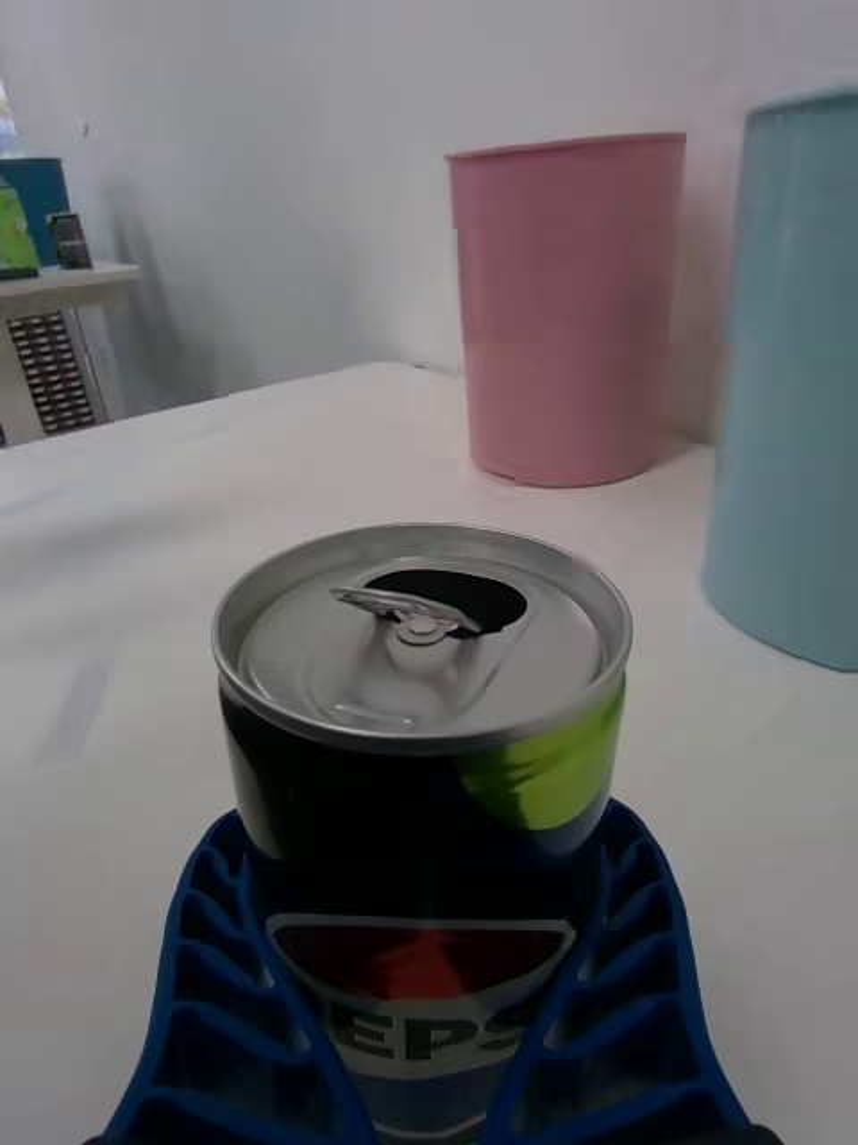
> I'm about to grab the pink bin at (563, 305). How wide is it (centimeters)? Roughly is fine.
15 centimeters
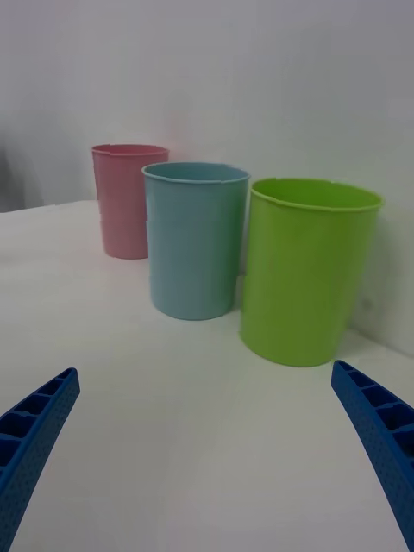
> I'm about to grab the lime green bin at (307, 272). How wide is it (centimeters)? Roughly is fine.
15 centimeters
